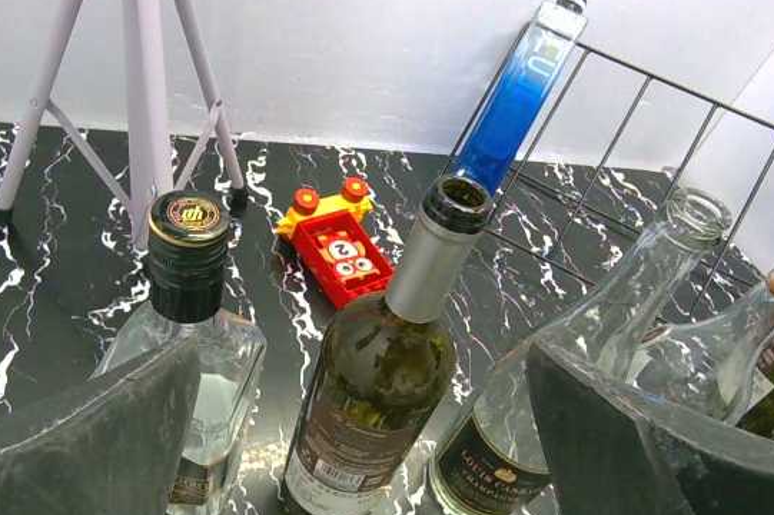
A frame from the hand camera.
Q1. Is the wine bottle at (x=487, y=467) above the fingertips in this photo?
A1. No.

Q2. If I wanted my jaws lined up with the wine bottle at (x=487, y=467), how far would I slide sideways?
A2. 8.2 cm to the right.

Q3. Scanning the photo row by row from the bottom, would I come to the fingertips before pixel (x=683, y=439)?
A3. No.

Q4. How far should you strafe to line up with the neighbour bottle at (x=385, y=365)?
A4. 0.9 cm to the right.

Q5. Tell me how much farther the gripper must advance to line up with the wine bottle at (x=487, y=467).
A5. Approx. 6.9 cm.

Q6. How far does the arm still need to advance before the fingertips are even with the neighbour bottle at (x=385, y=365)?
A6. Approx. 6.7 cm.

